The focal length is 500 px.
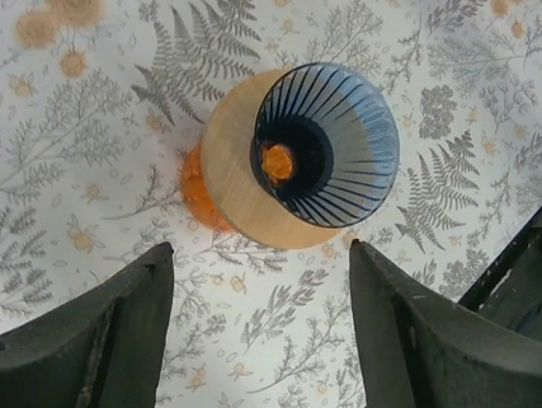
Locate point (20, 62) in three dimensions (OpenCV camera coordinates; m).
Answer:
(-0.202, -0.114, 0.394)

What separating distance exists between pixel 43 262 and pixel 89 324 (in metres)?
0.343

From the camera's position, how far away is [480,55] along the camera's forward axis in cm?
59.7

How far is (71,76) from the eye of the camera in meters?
0.409

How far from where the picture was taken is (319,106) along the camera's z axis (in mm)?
317

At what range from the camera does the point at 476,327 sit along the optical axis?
0.085 metres

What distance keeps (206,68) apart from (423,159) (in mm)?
259

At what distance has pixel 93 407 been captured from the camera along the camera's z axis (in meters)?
0.080

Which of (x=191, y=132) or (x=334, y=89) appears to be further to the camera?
(x=191, y=132)

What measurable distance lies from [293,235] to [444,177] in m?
0.302

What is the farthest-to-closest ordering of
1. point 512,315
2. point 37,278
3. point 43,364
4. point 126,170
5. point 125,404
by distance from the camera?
point 512,315
point 126,170
point 37,278
point 125,404
point 43,364

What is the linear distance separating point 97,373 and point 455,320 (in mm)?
61

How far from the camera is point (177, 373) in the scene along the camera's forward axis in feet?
1.411

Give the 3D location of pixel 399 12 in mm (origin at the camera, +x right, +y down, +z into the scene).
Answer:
(144, -215, 552)

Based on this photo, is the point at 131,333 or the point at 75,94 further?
the point at 75,94

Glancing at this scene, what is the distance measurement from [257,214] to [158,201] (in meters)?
0.147

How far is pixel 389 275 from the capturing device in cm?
11.4

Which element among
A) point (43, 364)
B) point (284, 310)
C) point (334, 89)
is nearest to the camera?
point (43, 364)

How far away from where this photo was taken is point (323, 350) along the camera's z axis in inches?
19.18

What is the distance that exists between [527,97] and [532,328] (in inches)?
11.21

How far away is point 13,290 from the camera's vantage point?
0.384 meters

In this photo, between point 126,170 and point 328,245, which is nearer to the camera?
point 126,170

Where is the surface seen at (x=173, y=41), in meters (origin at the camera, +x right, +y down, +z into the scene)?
(-0.089, -0.148, 0.446)
